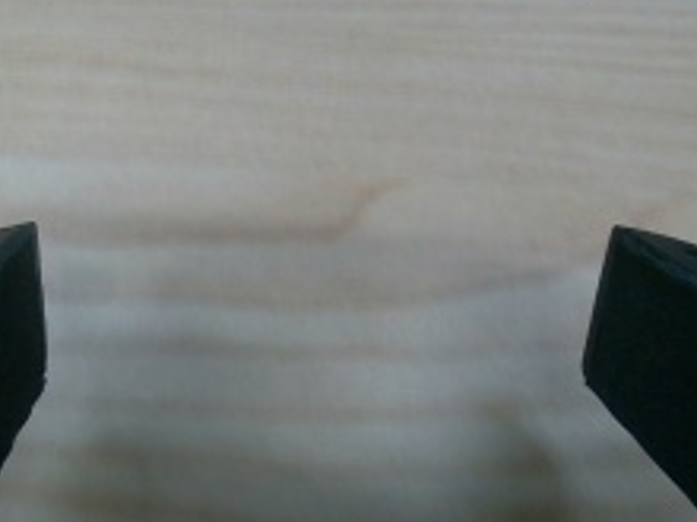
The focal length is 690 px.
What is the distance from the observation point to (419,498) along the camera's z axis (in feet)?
0.367

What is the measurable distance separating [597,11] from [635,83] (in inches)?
0.90

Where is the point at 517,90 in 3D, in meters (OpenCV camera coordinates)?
(0.036, -0.037, 0.155)

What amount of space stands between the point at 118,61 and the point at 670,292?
0.386ft

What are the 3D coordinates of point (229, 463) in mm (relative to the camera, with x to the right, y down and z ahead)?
(-19, 33, 110)

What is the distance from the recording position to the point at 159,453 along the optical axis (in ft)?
0.359

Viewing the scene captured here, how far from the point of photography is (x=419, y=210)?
0.137 metres

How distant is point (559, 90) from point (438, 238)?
48 mm

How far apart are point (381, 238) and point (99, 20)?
0.085 metres

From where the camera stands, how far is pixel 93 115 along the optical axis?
0.457 ft

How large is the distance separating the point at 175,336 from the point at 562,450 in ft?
0.218

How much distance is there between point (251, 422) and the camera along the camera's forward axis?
0.114 m

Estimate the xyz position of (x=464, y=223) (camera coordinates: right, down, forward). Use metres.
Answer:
(0.022, -0.007, 0.137)

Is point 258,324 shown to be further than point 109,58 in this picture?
No

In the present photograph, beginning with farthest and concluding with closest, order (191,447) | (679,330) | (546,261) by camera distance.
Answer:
(546,261)
(191,447)
(679,330)

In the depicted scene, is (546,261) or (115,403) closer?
(115,403)

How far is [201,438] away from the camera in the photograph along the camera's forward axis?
0.111m

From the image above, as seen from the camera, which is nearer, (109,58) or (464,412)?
(464,412)

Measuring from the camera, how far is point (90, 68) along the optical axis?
0.477 ft

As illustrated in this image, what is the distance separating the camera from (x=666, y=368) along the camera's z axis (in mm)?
87

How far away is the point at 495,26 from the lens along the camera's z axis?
16.4 centimetres

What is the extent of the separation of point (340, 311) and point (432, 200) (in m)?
0.031

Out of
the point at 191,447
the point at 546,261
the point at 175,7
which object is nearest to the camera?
the point at 191,447
